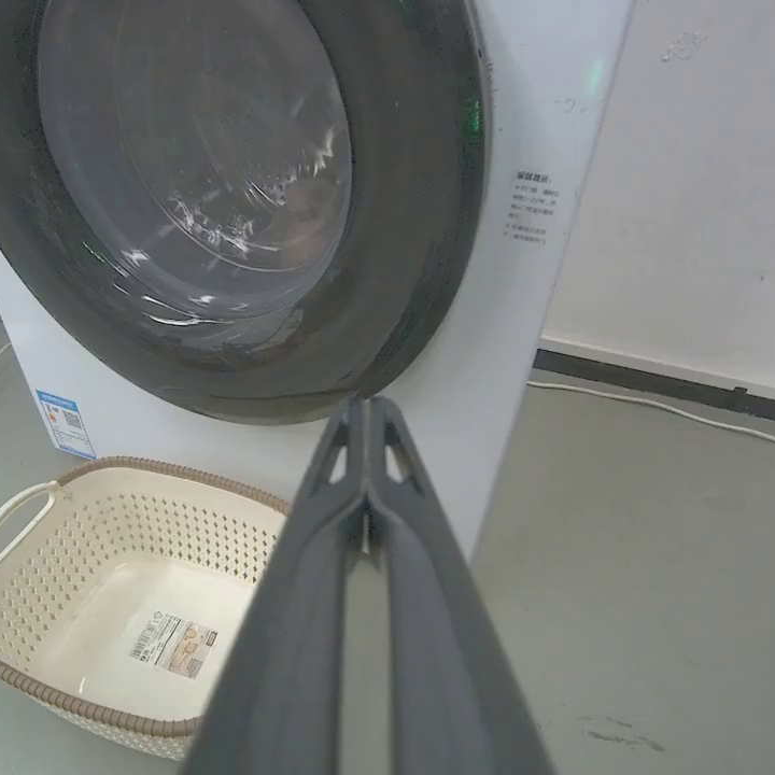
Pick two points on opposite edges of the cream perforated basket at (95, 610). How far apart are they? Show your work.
Physical span ≈ 25.5 cm
Edges: (53, 712), (157, 463)
Span in pixels = √((157 - 53)² + (712 - 463)²) = 270 px
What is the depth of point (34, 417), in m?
0.87
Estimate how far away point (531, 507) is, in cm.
75.8
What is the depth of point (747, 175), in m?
0.73
